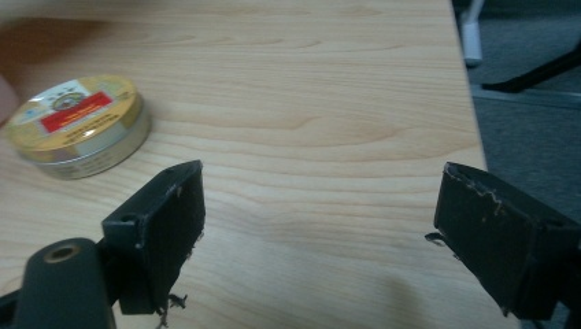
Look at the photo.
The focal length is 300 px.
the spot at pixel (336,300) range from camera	112 mm
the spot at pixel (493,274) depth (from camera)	71 mm
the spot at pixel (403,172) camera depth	151 mm
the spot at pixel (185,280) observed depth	122 mm
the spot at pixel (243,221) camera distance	138 mm
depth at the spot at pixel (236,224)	138 mm
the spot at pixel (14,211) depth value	153 mm
